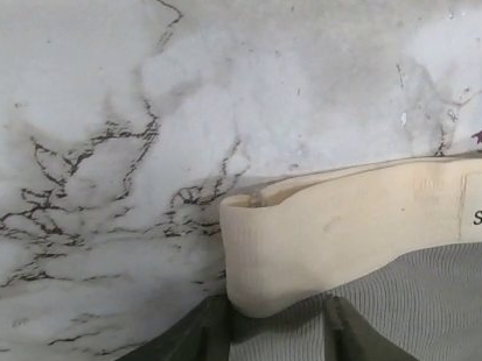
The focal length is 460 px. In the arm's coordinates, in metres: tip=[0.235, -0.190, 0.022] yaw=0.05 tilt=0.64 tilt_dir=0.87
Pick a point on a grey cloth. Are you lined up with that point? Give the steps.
Grey cloth: at (481, 302)
Going straight down, the gripper lands at: (276, 306)
Offset right in the picture ≈ 0.102 m
Offset up in the picture ≈ -0.027 m
Picture right, in the arm's axes = (cos(yaw), sin(yaw)) = (cos(0.05), sin(0.05)) = (0.999, 0.050)
Picture up, in the arm's axes = (-sin(yaw), cos(yaw)) = (-0.050, 0.999)
Move = offset right * picture right + offset up * picture up = 0.102 * (0.999, 0.050) + (-0.027) * (-0.050, 0.999) = (0.103, -0.022) m
Goal = tip + move = (0.235, -0.190) + (0.103, -0.022) = (0.338, -0.212) m
Length of the move = sqrt(0.103^2 + (-0.022)^2) = 0.105 m
Lined up (within 0.02 m)? 0.105 >= 0.02, so no
